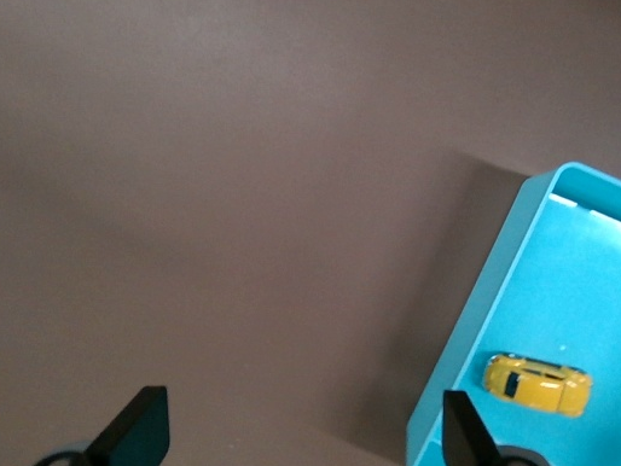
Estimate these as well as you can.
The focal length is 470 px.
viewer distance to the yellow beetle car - 448 millimeters.
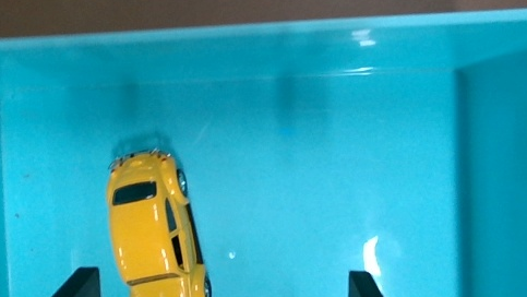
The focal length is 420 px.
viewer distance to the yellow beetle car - 228 millimeters.
